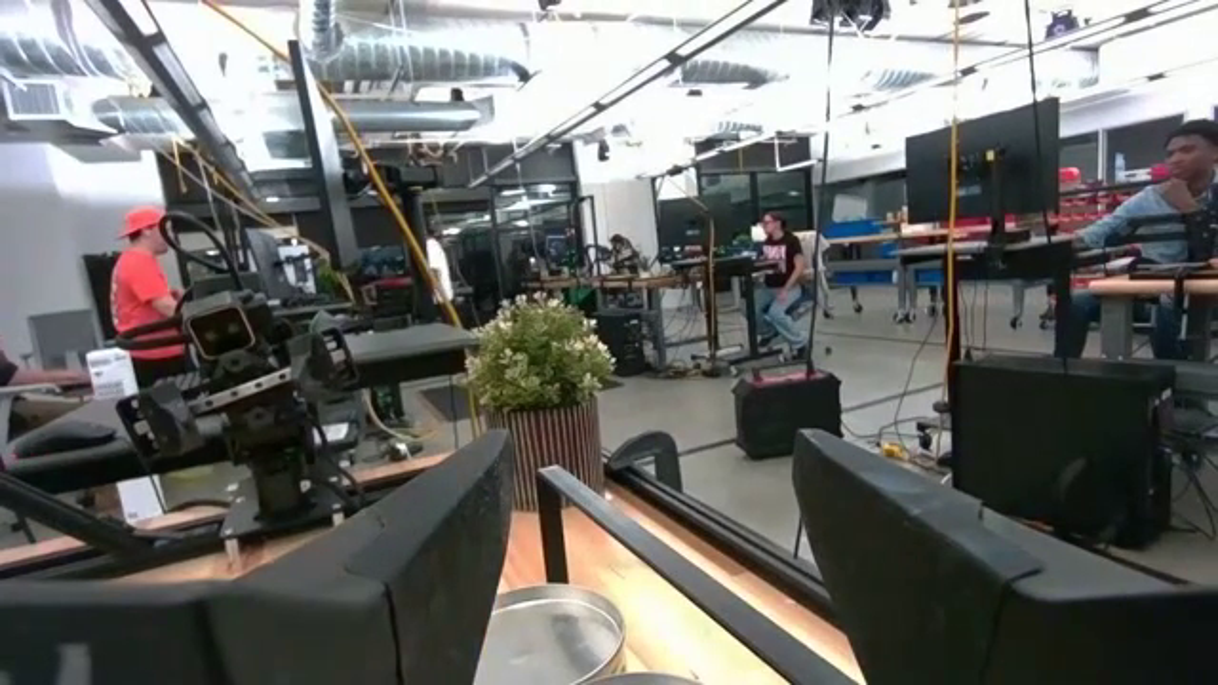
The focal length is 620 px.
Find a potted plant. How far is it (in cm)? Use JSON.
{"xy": [539, 370], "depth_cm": 65.6}
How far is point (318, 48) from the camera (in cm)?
403.1
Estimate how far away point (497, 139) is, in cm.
527.7
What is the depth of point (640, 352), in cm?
540.5
